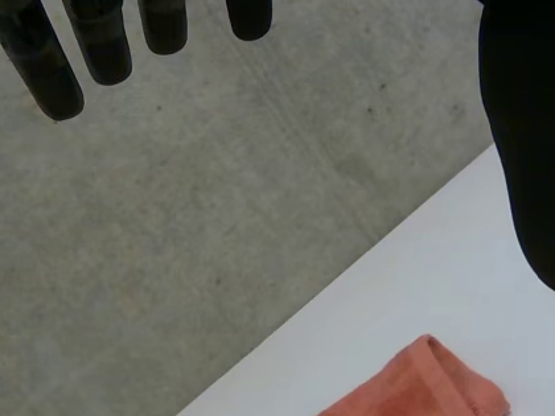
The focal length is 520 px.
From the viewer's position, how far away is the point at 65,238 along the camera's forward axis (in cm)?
61.0

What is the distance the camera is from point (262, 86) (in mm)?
682

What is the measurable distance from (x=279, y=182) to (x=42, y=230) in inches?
11.72

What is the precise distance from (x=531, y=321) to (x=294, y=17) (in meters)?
0.492

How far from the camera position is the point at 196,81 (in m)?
0.657

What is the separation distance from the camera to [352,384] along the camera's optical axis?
1.460 feet

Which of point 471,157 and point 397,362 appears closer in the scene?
point 397,362

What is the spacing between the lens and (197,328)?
654mm

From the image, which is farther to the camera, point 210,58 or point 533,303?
point 210,58

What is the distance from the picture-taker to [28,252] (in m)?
0.597

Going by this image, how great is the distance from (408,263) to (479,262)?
11.1 cm

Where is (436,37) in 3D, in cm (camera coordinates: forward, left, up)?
(75.8, -22.7, 24.3)

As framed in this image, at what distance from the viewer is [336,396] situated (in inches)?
17.56

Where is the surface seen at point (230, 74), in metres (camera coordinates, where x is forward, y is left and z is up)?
(0.670, 0.060, 0.170)

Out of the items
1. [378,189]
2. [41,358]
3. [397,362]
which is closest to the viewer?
[397,362]

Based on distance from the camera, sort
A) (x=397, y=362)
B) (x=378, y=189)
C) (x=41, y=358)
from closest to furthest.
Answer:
(x=397, y=362)
(x=41, y=358)
(x=378, y=189)

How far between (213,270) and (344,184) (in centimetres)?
21.3

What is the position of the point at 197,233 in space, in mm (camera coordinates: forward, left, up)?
(656, 101, -32)

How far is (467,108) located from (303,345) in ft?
1.418

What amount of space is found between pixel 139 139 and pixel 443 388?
0.462 m

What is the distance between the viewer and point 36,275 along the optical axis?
600 millimetres

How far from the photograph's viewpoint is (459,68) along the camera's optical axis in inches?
30.27
